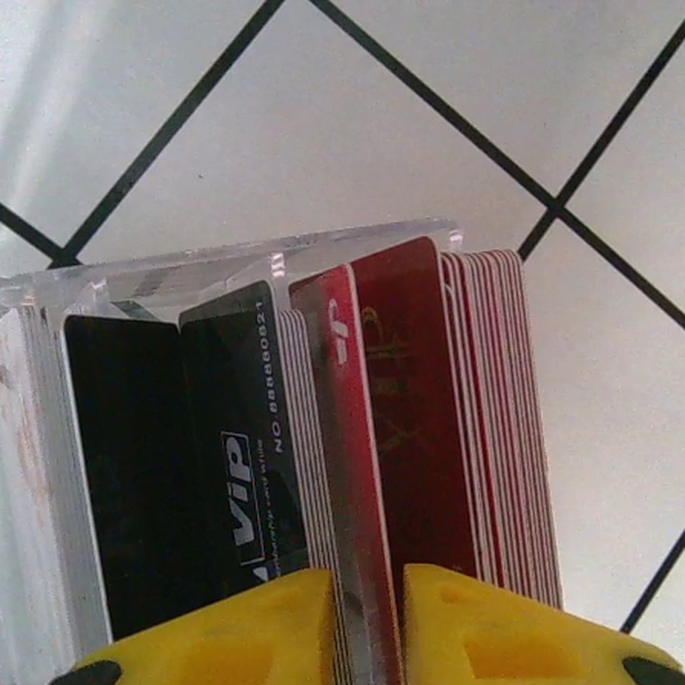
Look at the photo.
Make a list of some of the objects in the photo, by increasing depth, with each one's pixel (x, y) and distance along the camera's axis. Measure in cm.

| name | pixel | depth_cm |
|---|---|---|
| black card | [232, 356] | 11.7 |
| black card | [166, 550] | 11.8 |

